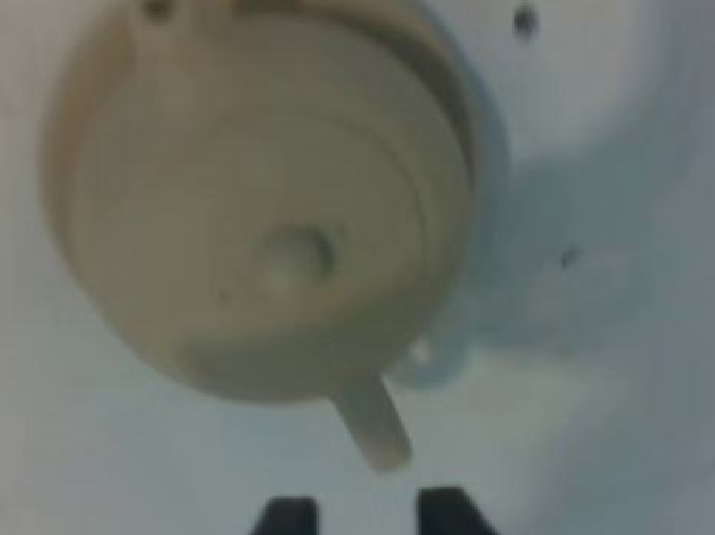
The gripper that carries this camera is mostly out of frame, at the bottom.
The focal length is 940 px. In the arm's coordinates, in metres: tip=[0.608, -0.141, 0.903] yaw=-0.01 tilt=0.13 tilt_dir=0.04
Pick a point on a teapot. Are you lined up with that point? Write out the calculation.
Teapot: at (265, 217)
Spot straight below the gripper: (275, 305)
Offset right in the image ≈ -0.001 m
Offset up in the image ≈ 0.018 m
Image right, in the arm's axes = (cos(yaw), sin(yaw)) = (cos(-0.01), sin(-0.01)) = (1.000, -0.010)
Image up, in the arm's axes = (-sin(yaw), cos(yaw)) = (0.010, 1.000)
Move = offset right × image right + offset up × image up = -0.001 × (1.000, -0.010) + 0.018 × (0.010, 1.000) = (-0.001, 0.018) m
Target = tip + move = (0.608, -0.141) + (-0.001, 0.018) = (0.607, -0.123) m
Distance to move = √((-0.001)² + 0.018²) = 0.018 m
Lined up (within 0.02 m)? 0.018 < 0.02, so yes
